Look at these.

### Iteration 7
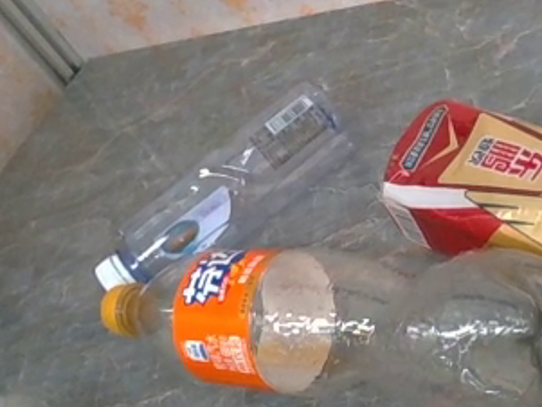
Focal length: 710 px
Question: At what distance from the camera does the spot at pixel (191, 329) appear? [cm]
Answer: 33.5cm

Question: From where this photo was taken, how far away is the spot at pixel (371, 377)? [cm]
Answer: 29.7cm

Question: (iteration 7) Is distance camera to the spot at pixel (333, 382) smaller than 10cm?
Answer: no

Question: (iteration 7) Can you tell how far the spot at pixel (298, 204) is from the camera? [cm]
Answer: 46.0cm


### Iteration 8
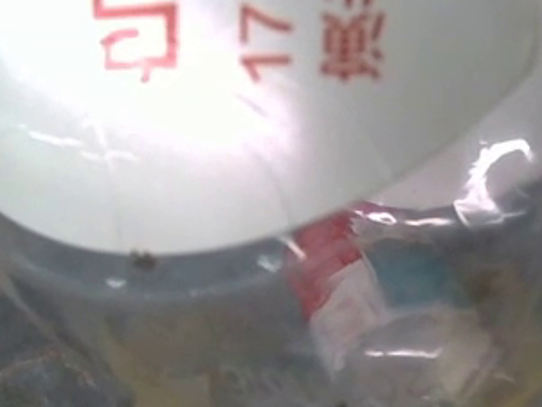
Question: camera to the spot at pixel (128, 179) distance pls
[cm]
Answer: 5.5cm


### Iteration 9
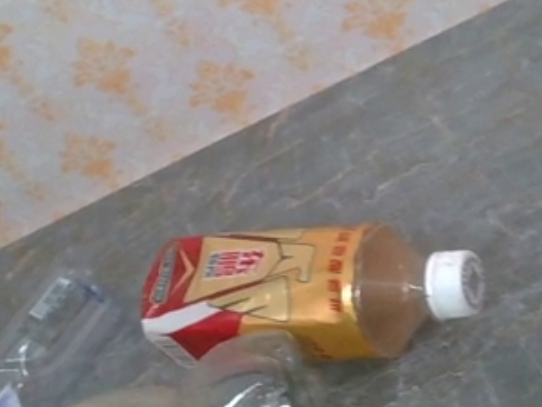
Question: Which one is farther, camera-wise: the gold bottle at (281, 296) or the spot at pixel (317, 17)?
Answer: the spot at pixel (317, 17)


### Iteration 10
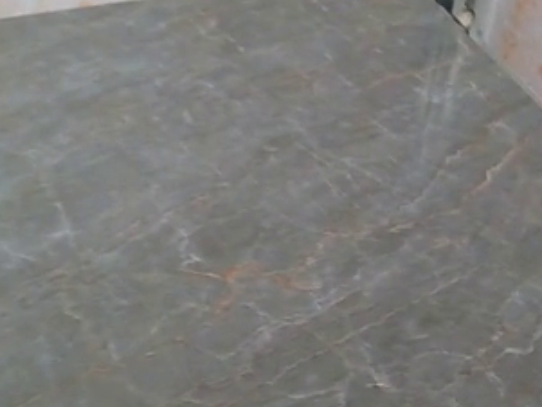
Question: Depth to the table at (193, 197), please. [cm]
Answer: 34.7cm

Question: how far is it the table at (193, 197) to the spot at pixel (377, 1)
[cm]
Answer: 23.3cm

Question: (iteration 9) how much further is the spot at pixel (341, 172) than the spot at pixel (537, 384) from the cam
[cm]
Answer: 19.0cm

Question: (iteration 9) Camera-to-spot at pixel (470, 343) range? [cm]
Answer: 32.3cm

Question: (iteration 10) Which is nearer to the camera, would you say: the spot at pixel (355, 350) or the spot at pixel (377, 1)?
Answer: the spot at pixel (355, 350)

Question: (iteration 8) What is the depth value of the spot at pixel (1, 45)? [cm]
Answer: 5.9cm

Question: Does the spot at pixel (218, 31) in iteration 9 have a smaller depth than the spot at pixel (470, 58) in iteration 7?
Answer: no

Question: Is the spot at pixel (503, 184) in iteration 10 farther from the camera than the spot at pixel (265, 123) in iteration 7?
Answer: no

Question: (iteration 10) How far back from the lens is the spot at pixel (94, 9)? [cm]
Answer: 48.4cm

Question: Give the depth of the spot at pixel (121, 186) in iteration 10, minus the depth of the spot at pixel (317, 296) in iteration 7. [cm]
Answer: 4.7cm

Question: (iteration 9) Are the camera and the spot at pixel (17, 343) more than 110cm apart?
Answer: no

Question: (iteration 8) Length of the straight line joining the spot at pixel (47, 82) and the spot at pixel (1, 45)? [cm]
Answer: 0.5cm

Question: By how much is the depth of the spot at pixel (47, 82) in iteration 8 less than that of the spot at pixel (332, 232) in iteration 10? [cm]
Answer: 27.1cm

